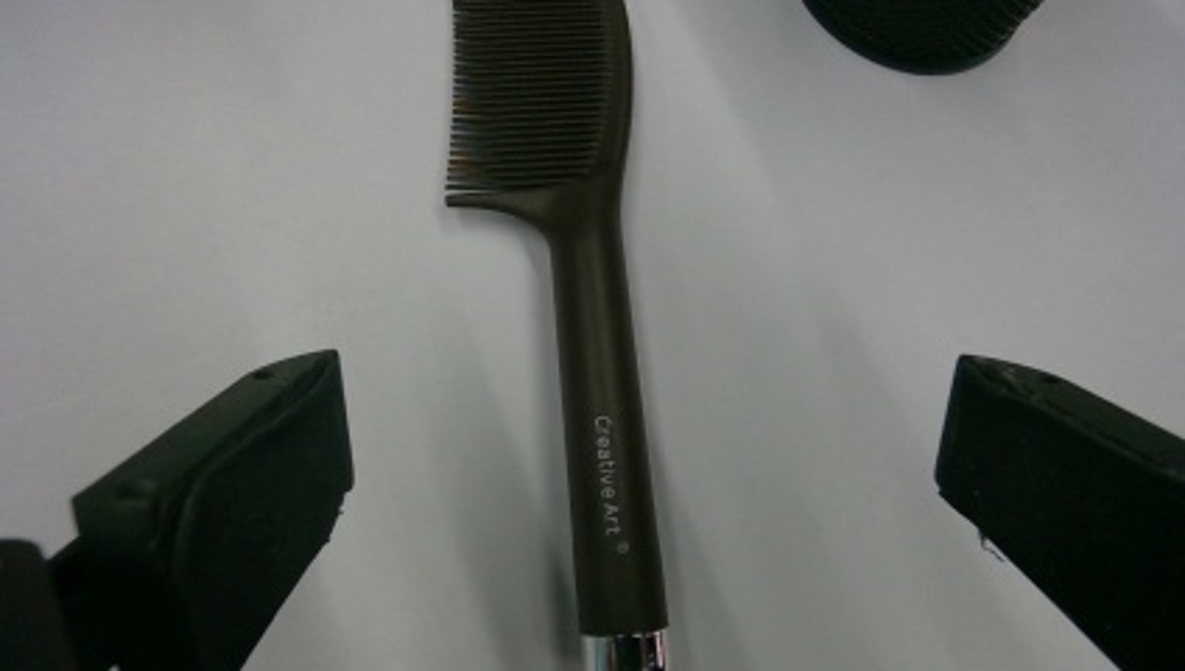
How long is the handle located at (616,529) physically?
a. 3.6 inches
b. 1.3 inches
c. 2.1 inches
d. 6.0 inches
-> a
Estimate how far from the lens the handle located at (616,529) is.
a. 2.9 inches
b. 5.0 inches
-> b
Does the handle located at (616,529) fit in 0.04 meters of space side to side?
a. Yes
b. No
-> a
